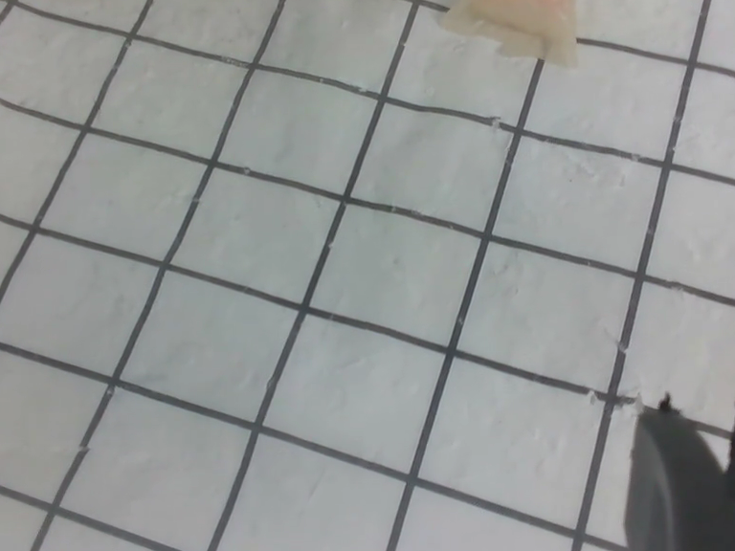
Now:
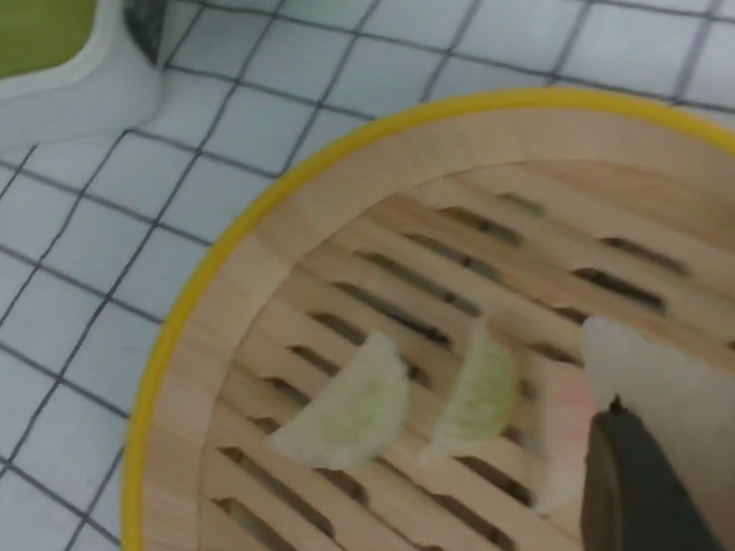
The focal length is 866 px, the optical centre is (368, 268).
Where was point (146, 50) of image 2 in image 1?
out of view
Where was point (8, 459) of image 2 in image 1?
out of view
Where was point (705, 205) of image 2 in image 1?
out of view
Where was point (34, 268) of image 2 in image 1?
out of view
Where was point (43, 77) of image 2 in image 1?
out of view
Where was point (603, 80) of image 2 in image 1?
out of view
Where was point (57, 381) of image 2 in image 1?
out of view
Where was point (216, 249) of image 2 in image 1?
out of view
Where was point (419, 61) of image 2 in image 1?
out of view
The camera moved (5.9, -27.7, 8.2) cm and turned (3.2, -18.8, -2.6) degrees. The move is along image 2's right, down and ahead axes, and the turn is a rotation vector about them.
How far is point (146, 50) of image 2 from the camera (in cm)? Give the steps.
In image 1: out of view, so can't triangulate
Estimated depth ~ 41.8 cm
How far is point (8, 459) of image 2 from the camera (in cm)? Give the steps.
In image 1: out of view, so can't triangulate
Estimated depth ~ 37.1 cm
